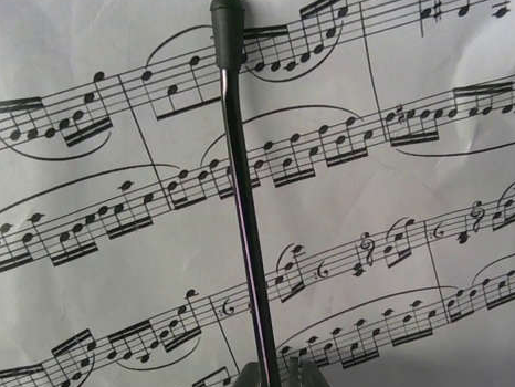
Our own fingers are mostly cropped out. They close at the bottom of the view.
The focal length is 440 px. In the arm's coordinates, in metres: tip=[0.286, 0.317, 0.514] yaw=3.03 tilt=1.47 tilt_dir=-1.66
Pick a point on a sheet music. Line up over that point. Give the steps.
Sheet music: at (439, 122)
Spot straight below the gripper: (280, 383)
Error right in the image ~ 0.045 m
Error up in the image ~ 0.023 m
Image right, in the arm's axes = (cos(yaw), sin(yaw)) = (cos(3.03), sin(3.03)) = (-0.994, 0.111)
Image up, in the arm's axes = (-sin(yaw), cos(yaw)) = (-0.111, -0.994)
Move = error right * image right + error up * image up = 0.045 * (-0.994, 0.111) + 0.023 * (-0.111, -0.994) = (-0.047, -0.018) m
New position = tip + move = (0.286, 0.317) + (-0.047, -0.018) = (0.239, 0.299) m
Length of the move = sqrt((-0.047)**2 + (-0.018)**2) = 0.050 m
Lined up already (within 0.02 m)? 0.050 >= 0.02, so no
